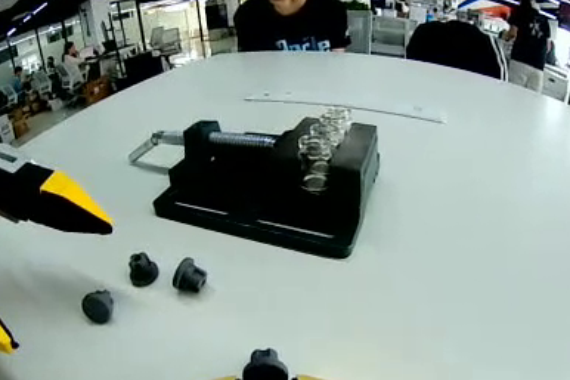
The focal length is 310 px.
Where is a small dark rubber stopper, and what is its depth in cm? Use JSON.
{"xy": [265, 374], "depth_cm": 11.8}
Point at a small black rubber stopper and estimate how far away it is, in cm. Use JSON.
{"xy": [98, 302], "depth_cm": 15.3}
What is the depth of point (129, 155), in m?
0.31
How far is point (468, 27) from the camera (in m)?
1.07
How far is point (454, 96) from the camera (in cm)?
44.7
